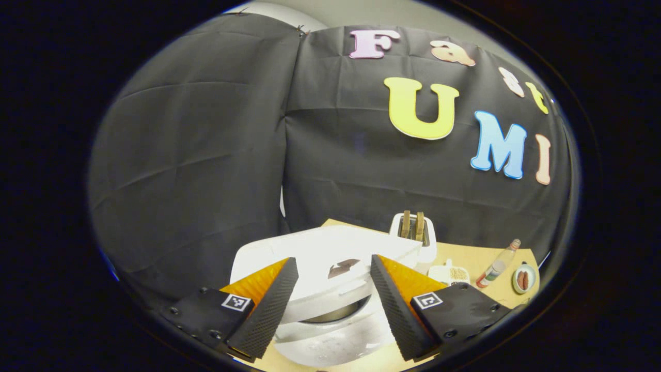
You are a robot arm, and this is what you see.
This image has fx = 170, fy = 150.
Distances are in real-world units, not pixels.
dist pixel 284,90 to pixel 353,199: 79.4 centimetres
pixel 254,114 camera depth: 68.6 centimetres
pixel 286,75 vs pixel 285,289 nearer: Pixel 285,289
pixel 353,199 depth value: 80.1 centimetres
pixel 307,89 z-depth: 72.7 centimetres
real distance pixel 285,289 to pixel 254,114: 84.5 centimetres
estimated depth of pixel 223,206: 67.7 centimetres
